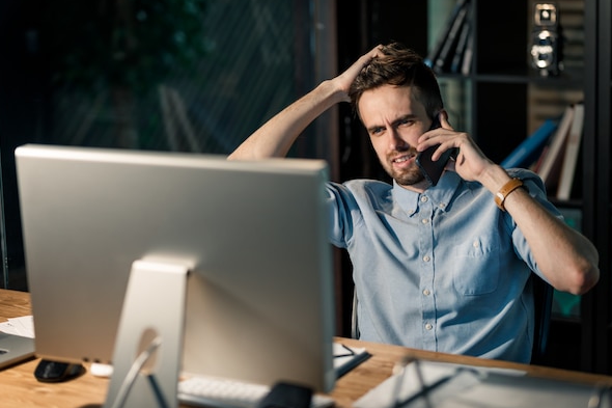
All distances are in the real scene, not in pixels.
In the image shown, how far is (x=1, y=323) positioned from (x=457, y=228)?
3.30 ft

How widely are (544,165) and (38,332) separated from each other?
2142 millimetres

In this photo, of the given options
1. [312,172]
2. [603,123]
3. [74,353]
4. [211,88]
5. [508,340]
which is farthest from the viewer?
[211,88]

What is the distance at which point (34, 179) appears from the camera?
161 centimetres

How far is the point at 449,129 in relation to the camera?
225 cm

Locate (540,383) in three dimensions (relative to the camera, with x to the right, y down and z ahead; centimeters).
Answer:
(38, 29, 168)

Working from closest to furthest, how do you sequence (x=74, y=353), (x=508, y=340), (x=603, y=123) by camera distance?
(x=74, y=353) < (x=508, y=340) < (x=603, y=123)

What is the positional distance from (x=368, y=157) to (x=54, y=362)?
2004 mm

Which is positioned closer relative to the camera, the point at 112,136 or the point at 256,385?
the point at 256,385

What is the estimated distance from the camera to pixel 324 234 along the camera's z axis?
4.71 feet

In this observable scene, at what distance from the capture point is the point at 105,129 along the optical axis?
20.2ft

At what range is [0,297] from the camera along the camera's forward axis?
246 cm

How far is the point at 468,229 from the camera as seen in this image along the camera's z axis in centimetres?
222

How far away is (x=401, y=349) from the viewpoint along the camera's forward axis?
1982 mm

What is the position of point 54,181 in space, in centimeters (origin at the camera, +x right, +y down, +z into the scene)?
(-39, -4, 159)

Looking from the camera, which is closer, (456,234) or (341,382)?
(341,382)

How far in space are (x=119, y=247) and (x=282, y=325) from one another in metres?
0.29

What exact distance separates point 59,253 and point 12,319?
71 cm

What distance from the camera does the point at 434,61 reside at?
3.54 m

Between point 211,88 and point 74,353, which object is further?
point 211,88

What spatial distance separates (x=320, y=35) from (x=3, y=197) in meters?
1.35

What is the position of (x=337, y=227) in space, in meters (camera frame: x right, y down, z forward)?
(0.07, 0.05, 2.35)

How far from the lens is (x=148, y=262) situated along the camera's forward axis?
156cm
